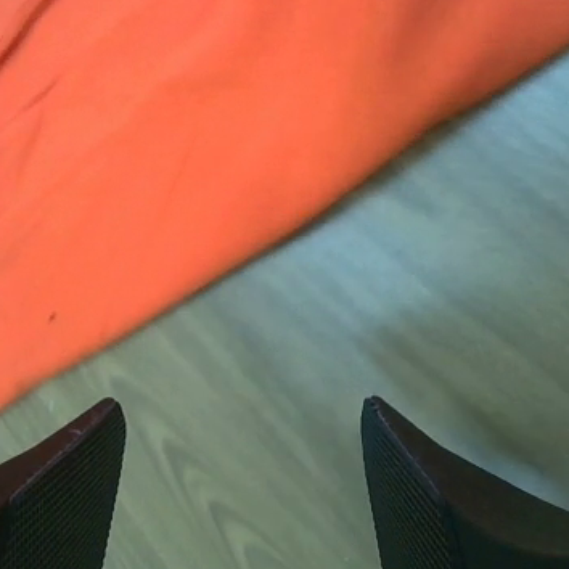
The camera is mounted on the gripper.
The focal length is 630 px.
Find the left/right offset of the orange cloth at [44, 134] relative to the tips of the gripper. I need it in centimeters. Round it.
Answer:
8cm left to line up with the orange cloth at [44, 134].
